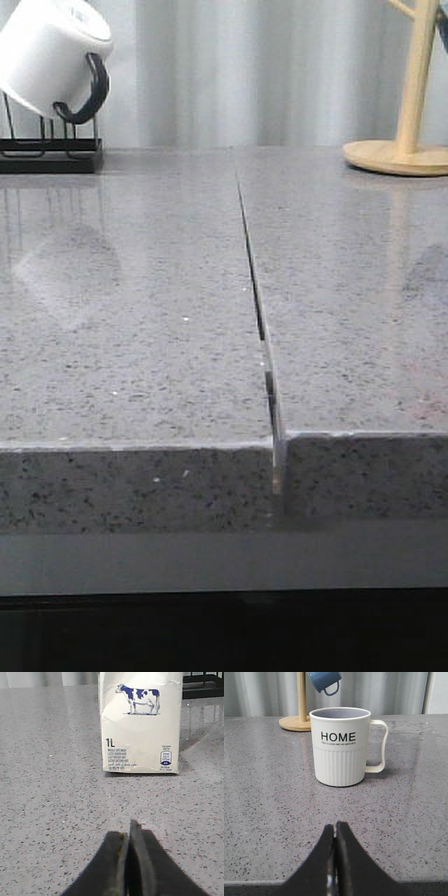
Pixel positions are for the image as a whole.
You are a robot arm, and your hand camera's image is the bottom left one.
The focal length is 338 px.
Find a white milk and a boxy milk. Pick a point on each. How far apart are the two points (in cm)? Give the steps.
White milk: pixel (140, 720), depth ≈ 30.7 cm
Boxy milk: pixel (142, 700), depth ≈ 29.9 cm
Offset across the image ≈ 1.7 cm
Depth offset = 30.7 − 29.9 = 0.8 cm
Distance = √(offset across the image² + depth offset²) = √(1.7² + 0.8²) = 1.9 cm
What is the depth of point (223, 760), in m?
0.361
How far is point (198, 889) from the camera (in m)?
0.078
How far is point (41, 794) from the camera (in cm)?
31.4
